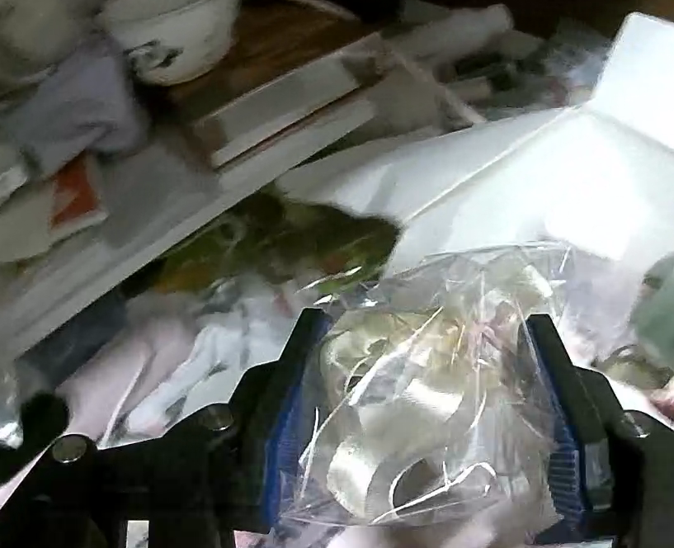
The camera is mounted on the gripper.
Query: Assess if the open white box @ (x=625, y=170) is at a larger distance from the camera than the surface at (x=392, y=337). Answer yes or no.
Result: Yes
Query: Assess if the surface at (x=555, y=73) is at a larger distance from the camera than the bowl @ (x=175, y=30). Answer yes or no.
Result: Yes
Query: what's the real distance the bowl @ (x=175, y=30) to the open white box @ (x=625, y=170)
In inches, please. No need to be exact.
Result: About 12 inches
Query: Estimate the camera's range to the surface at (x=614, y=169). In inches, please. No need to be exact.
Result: About 11 inches
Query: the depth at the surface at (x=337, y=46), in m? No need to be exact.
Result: About 0.35 metres
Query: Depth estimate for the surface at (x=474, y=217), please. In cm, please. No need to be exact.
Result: About 25 centimetres
